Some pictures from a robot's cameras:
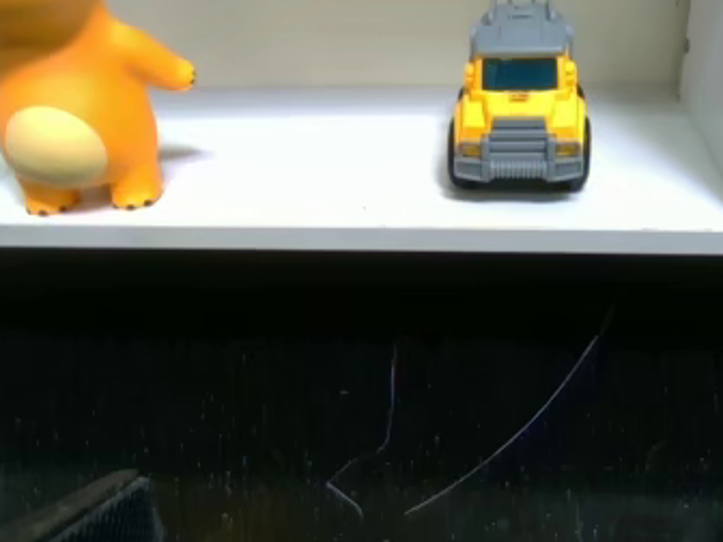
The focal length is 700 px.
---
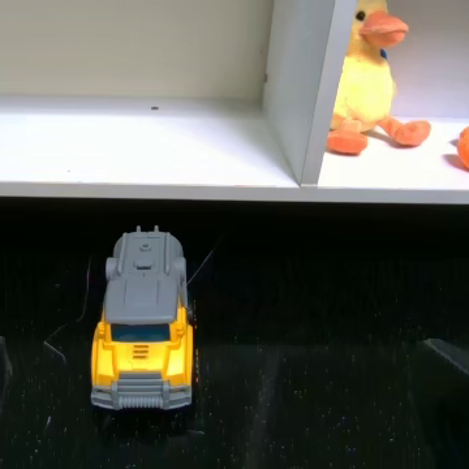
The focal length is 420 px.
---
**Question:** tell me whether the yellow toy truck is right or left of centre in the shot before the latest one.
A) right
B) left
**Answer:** A

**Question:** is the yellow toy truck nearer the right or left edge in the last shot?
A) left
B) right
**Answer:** A

